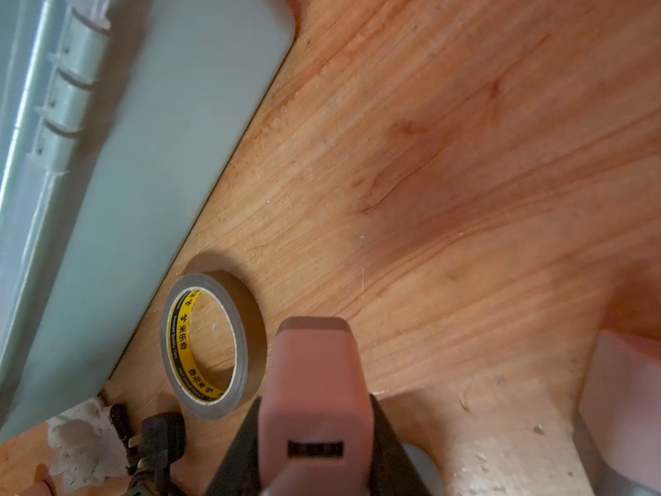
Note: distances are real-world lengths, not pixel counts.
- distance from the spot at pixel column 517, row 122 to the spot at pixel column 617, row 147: 0.035 m
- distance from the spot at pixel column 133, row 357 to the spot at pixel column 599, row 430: 0.349 m
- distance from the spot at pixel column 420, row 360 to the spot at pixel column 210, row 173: 0.174 m
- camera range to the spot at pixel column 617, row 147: 0.116 m
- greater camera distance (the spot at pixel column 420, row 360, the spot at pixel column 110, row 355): The spot at pixel column 110, row 355
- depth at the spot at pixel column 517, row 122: 0.131 m
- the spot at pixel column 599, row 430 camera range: 0.099 m
